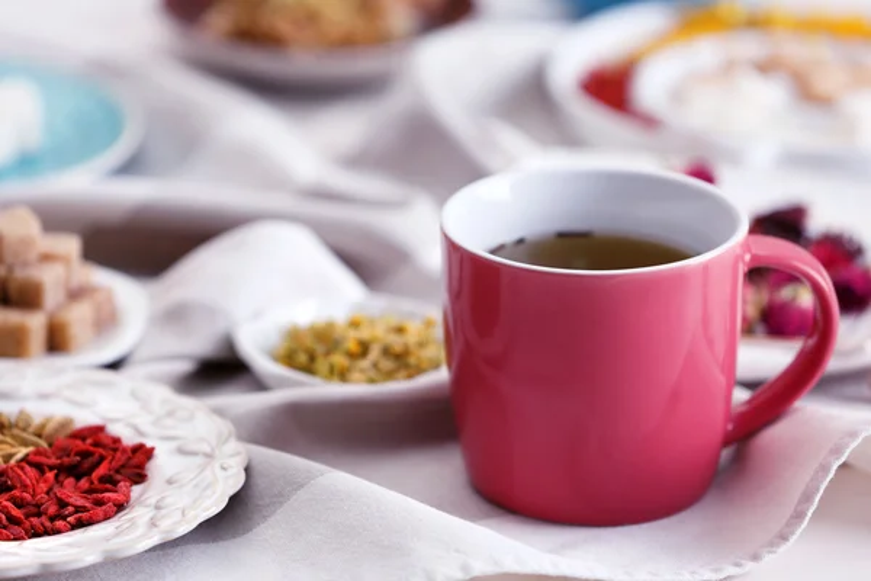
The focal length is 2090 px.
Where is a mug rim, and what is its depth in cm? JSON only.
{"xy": [603, 169], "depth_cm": 64.5}
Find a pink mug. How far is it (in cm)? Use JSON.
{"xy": [607, 343], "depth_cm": 59.1}
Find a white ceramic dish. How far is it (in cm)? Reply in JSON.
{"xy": [314, 311], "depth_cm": 72.9}
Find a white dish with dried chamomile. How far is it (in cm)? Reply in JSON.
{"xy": [347, 346], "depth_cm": 69.0}
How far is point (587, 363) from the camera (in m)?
0.594
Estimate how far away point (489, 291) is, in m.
0.599
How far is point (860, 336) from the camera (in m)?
0.694
